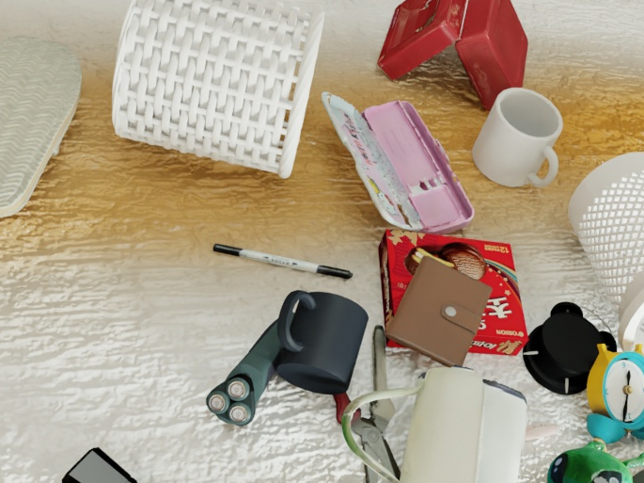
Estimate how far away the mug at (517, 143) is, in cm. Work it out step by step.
Edges: (516, 87), (516, 187)
Physical size ≈ 12.9 cm
Size in pixels = 187 − 87 = 100 px
Focal length ≈ 860 px
Distance = focal length × physical size ÷ size in pixels = 860 × 12.9 ÷ 100 = 110.9 cm
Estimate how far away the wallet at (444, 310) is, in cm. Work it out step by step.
Edges: (458, 271), (420, 353)
Physical size ≈ 9.7 cm
Size in pixels = √((458 − 420)² + (353 − 271)²) = 90 px
Distance = focal length × physical size ÷ size in pixels = 860 × 9.7 ÷ 90 = 92.7 cm
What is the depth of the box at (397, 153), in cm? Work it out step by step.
Edges: (321, 94), (472, 219)
Physical size ≈ 23.5 cm
Size in pixels = √((472 − 321)² + (219 − 94)²) = 196 px
Distance = focal length × physical size ÷ size in pixels = 860 × 23.5 ÷ 196 = 103.1 cm
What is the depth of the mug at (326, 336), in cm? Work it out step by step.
Edges: (322, 292), (322, 394)
Physical size ≈ 9.8 cm
Size in pixels = 394 − 292 = 102 px
Distance = focal length × physical size ÷ size in pixels = 860 × 9.8 ÷ 102 = 82.6 cm
